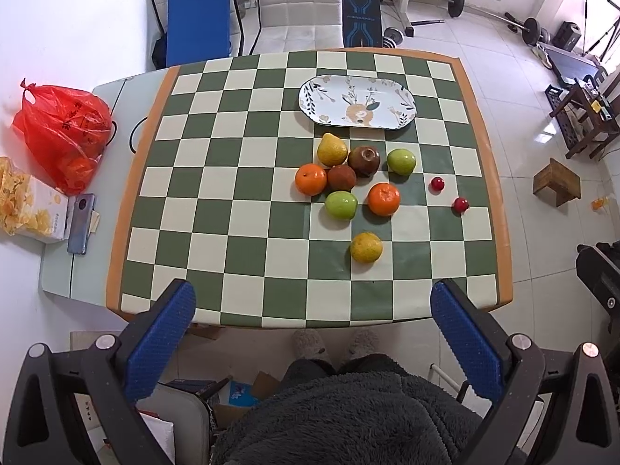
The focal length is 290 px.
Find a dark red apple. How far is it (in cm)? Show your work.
Position in the image: (364, 159)
Endpoints: (354, 148), (375, 173)
Span in the image = √((375 − 354)² + (173 − 148)²) = 33 px
Actual span ≈ 6.2 cm
Depth = focal length × actual span ÷ span in the image = 290 × 6.2 ÷ 33 = 54.5 cm
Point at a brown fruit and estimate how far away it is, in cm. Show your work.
Position in the image: (341, 177)
Endpoints: (327, 178), (356, 178)
Span in the image = 356 − 327 = 29 px
Actual span ≈ 5.5 cm
Depth = focal length × actual span ÷ span in the image = 290 × 5.5 ÷ 29 = 55.0 cm
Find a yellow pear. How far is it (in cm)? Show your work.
Position in the image: (332, 149)
Endpoints: (325, 166), (339, 138)
Span in the image = √((339 − 325)² + (166 − 138)²) = 31 px
Actual span ≈ 6.2 cm
Depth = focal length × actual span ÷ span in the image = 290 × 6.2 ÷ 31 = 58.0 cm
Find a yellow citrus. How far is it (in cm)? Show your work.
Position in the image: (366, 246)
Endpoints: (349, 248), (383, 248)
Span in the image = 383 − 349 = 34 px
Actual span ≈ 6.0 cm
Depth = focal length × actual span ÷ span in the image = 290 × 6.0 ÷ 34 = 51.2 cm
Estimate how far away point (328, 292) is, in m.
0.49
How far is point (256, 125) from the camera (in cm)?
62.8
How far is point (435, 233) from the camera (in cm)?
52.9
